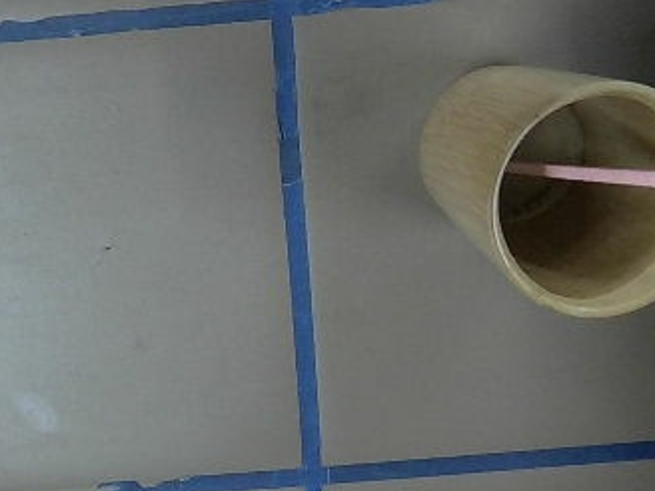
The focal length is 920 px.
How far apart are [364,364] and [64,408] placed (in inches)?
6.06

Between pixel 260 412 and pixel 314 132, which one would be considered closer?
pixel 314 132

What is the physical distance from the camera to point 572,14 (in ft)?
1.442

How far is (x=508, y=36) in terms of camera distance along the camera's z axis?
440mm

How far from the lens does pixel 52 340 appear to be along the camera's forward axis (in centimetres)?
45.7

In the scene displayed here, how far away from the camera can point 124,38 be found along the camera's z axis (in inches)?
16.63

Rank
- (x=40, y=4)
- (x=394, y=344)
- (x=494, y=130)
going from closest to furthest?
(x=494, y=130) → (x=40, y=4) → (x=394, y=344)

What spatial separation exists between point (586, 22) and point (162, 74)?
0.201 meters

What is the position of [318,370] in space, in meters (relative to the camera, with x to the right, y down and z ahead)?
(-0.005, 0.063, 0.474)

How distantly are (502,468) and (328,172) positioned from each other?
18.1cm

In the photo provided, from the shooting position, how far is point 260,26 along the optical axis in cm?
42.7

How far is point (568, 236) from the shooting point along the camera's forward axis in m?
0.412

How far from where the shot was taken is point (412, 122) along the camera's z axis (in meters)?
0.445

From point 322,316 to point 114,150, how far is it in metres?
0.132

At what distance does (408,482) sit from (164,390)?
0.135 m

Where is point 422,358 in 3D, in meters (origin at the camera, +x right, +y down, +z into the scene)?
(0.047, 0.057, 0.477)

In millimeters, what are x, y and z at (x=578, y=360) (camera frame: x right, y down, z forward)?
(126, 57, 485)

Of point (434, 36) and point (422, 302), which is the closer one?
point (434, 36)

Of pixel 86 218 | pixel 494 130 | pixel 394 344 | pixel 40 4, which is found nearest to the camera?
pixel 494 130

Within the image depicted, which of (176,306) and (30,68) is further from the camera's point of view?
(176,306)

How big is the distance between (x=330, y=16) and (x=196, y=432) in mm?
219

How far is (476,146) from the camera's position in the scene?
14.08 inches

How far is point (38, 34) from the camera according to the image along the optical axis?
41.8 cm
